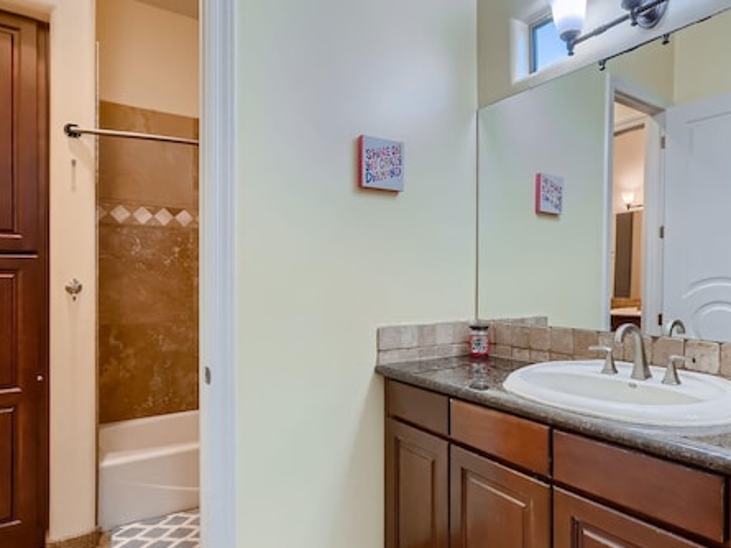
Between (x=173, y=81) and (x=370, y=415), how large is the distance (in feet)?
7.95

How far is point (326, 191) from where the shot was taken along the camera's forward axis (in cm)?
172

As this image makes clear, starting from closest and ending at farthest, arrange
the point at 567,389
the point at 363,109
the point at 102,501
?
the point at 567,389 < the point at 363,109 < the point at 102,501

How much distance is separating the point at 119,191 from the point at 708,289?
9.57 ft

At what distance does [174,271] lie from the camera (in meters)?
2.97

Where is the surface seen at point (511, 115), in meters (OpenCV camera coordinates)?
(0.65, -0.70, 2.03)

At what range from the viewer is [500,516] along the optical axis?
1326 millimetres

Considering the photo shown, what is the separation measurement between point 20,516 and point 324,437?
4.62 ft

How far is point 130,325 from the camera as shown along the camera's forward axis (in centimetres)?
286

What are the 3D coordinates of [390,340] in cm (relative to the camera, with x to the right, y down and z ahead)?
(10, 26, 185)

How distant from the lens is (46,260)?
7.00ft

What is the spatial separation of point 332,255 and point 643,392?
1.12 meters

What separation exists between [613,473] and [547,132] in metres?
1.43

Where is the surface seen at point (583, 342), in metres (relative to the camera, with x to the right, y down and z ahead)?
(0.83, 0.26, 1.71)

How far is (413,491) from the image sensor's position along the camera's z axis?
1684 mm

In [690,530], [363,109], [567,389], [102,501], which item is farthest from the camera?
[102,501]

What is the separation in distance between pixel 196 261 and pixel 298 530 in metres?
1.88

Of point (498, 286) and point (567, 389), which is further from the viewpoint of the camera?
point (498, 286)

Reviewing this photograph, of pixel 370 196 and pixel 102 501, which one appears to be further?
pixel 102 501

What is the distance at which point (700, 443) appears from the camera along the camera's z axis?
2.91 ft

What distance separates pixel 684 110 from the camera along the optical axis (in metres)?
1.48

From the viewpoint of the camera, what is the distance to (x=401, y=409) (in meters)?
1.74
